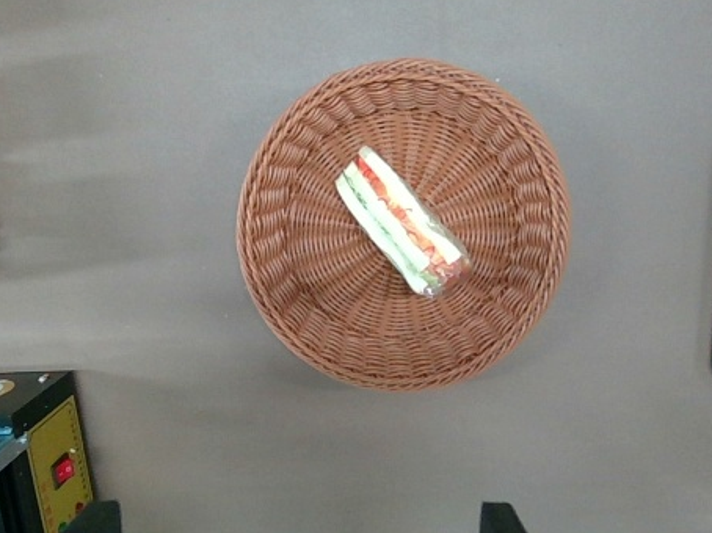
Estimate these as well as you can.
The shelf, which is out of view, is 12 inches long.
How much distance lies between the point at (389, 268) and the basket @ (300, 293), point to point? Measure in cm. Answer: 9.0 cm
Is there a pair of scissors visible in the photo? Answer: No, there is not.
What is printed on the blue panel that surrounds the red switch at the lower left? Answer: The panel is yellow, not blue.
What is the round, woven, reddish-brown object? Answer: A wicker basket.
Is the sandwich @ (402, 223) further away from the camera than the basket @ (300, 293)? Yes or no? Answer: no
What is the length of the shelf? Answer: 12 inches.
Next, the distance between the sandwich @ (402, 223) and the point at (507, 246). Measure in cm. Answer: 13.4 cm
